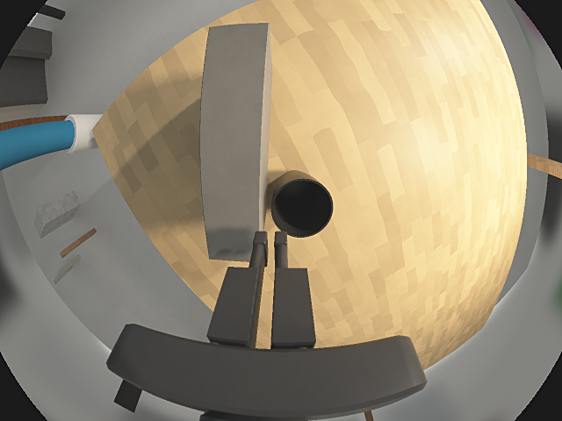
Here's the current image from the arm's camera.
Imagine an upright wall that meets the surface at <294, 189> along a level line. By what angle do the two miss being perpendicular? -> 0 degrees
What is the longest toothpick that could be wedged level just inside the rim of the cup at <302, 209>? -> 6.2 centimeters
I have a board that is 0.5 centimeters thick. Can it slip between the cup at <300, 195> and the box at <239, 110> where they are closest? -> yes
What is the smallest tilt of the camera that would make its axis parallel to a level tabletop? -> 69 degrees
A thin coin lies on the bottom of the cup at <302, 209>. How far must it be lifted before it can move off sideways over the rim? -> 9.6 centimeters
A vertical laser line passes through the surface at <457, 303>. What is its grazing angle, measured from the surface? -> 90 degrees
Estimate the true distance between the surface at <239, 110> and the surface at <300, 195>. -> 18.5 centimeters
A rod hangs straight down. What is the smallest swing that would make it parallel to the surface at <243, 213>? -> 90 degrees
